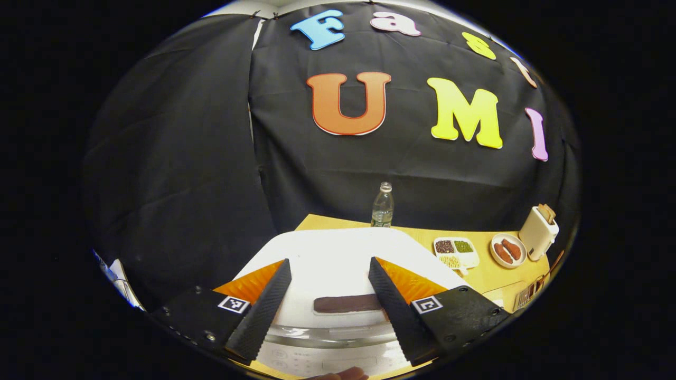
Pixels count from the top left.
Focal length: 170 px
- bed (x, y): Can't see any bed
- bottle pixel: (382, 207)
